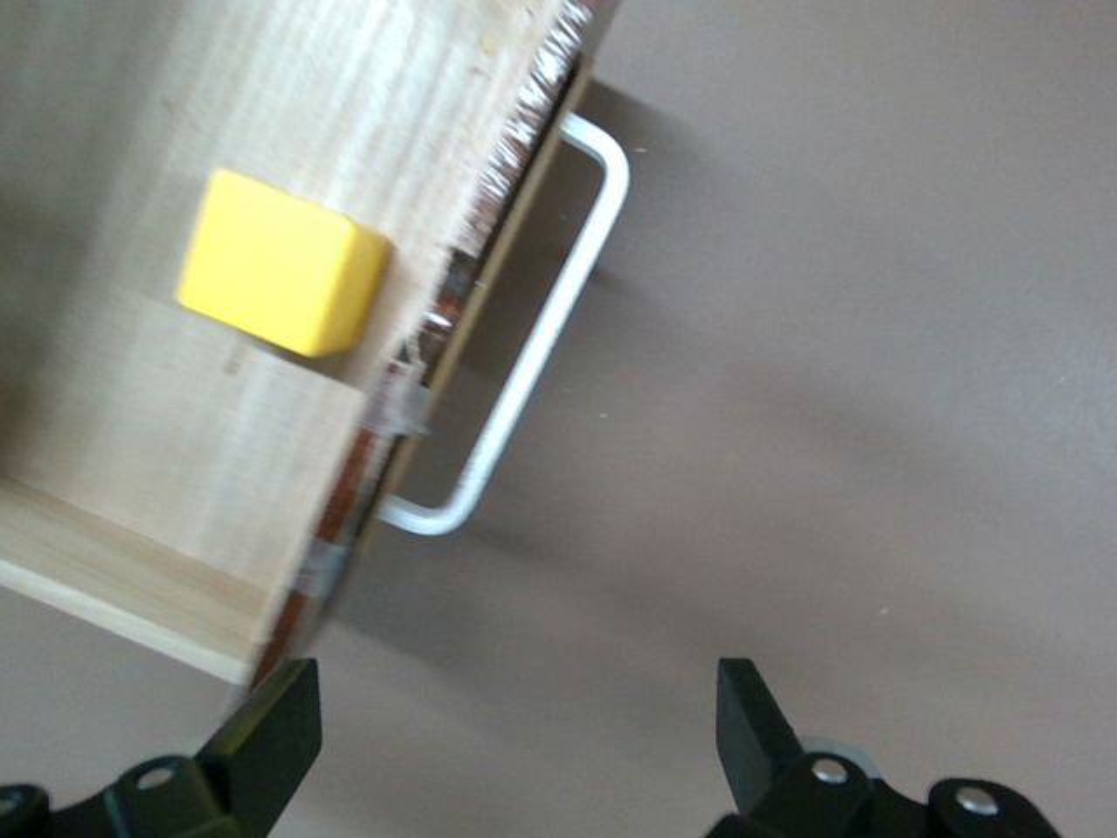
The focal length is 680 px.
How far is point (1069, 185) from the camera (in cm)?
37.4
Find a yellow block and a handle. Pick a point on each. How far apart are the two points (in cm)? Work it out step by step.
Yellow block: at (281, 269), depth ≈ 23.0 cm
Handle: at (583, 135), depth ≈ 23.9 cm
Difference in the image plane ≈ 11.5 cm
Depth difference = 23.9 - 23.0 = 0.9 cm
Distance = √(difference in the image plane² + depth difference²) = √(11.5² + 0.9²) = 11.5 cm
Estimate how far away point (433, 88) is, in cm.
26.6
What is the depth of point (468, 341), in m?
0.40
